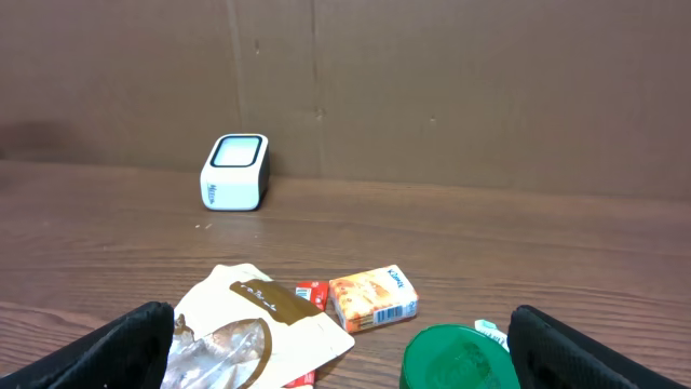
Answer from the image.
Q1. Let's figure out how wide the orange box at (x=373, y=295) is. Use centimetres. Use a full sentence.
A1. Measured across, the orange box at (x=373, y=295) comes to 5.3cm.

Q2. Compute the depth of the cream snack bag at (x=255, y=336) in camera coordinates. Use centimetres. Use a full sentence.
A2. The cream snack bag at (x=255, y=336) has a depth from the camera of 27.9cm.

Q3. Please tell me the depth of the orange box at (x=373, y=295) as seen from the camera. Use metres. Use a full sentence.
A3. Measured from the camera, the orange box at (x=373, y=295) is 0.330m away.

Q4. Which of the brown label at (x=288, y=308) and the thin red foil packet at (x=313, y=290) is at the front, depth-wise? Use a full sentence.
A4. When the brown label at (x=288, y=308) and the thin red foil packet at (x=313, y=290) are compared by distance to the camera, the closer is the brown label.

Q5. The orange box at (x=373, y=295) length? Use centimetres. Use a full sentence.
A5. In the real world, the longest dimension of the orange box at (x=373, y=295) is about 7.8cm.

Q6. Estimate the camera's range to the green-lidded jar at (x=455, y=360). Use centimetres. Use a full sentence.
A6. In camera coordinates, the green-lidded jar at (x=455, y=360) has a depth of 19.7cm.

